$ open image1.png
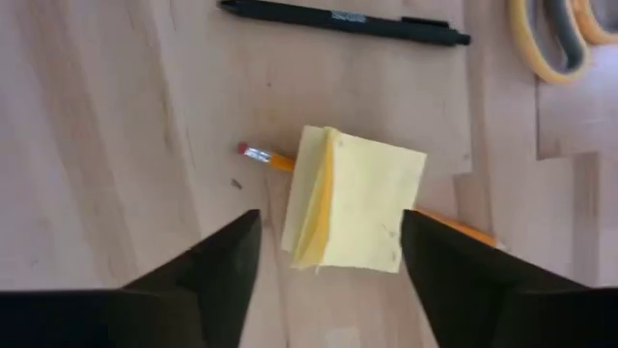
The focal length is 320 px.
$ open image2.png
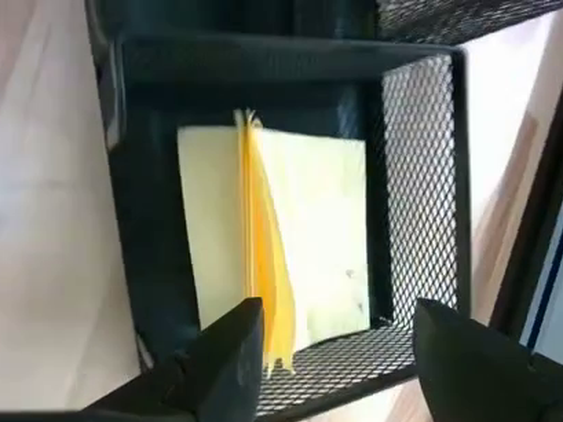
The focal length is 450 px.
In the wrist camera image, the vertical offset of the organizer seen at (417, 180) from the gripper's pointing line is 1.9 centimeters up.
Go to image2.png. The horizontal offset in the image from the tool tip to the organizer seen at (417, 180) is 3.1 centimeters to the right.
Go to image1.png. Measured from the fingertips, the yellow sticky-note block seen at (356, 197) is 7.0 centimeters away.
